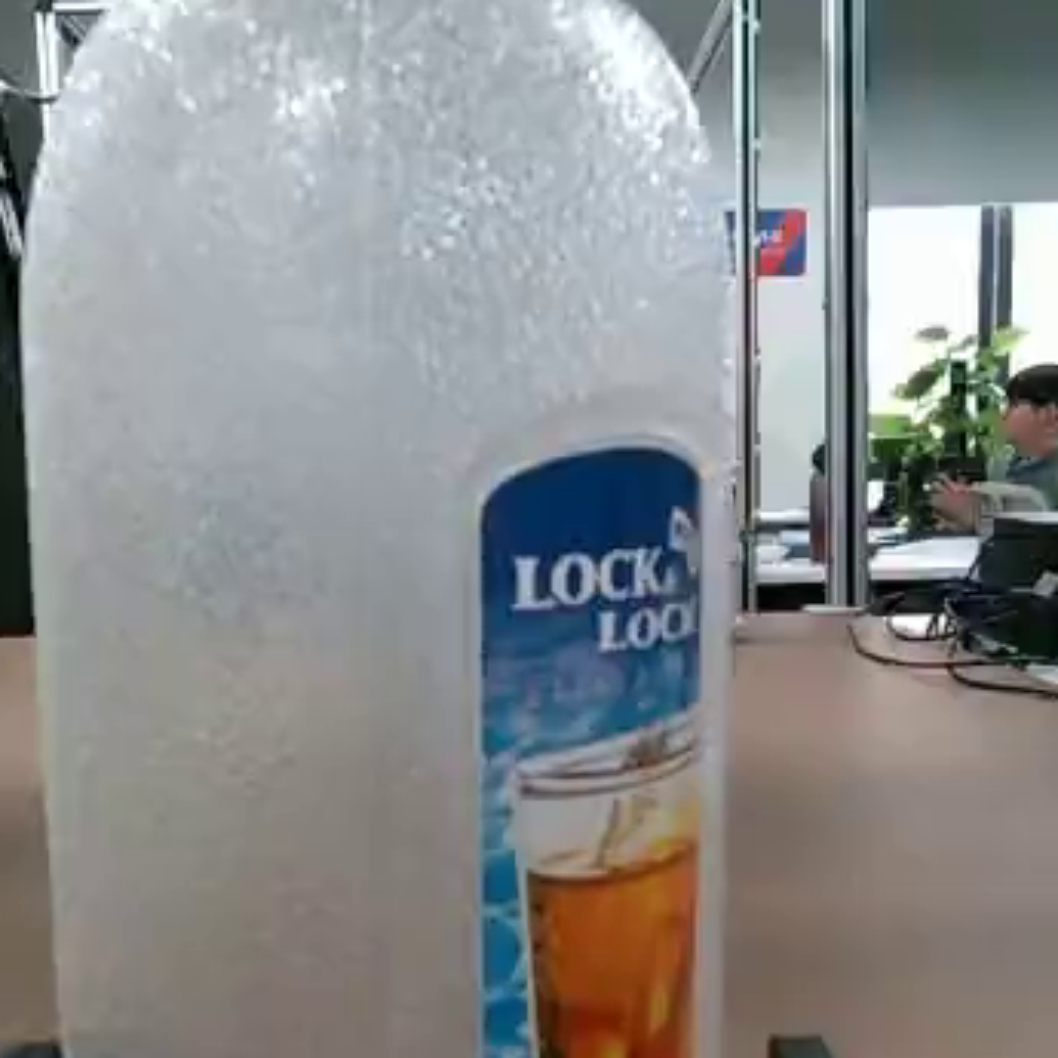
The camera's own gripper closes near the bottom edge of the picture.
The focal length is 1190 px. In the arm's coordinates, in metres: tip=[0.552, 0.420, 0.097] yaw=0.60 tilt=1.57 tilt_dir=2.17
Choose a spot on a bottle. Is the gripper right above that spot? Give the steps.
Bottle: pixel (354, 691)
Where the gripper would land: below the image
Offset right in the image ≈ -0.005 m
Offset up in the image ≈ -0.032 m, after correcting for the viewing angle (in raw pixels, the point is above the landing spot)
Image right, in the arm's axes = (cos(yaw), sin(yaw)) = (cos(0.60), sin(0.60)) = (0.825, 0.565)
Image up, in the arm's axes = (-sin(yaw), cos(yaw)) = (-0.565, 0.825)
Move = offset right × image right + offset up × image up = -0.005 × (0.825, 0.565) + (-0.032) × (-0.565, 0.825) = (0.014, -0.029) m
New position = tip + move = (0.552, 0.420) + (0.014, -0.029) = (0.566, 0.391) m
Length of the move = √(0.014² + (-0.029)²) = 0.032 m
Lined up (within 0.02 m)? 0.032 ≥ 0.02, so no
